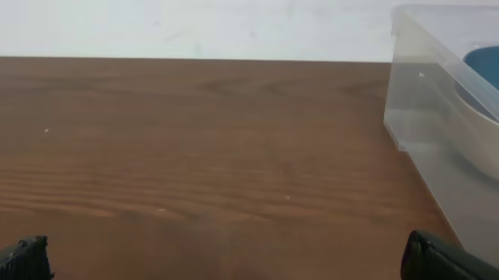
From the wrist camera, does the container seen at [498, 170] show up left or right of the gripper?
Right
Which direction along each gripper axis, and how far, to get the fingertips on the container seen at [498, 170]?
Right by 7.4 inches, down by 2.5 inches, forward by 5.3 inches
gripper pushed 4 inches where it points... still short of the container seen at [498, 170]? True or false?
True
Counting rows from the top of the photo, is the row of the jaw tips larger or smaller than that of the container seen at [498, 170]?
Larger
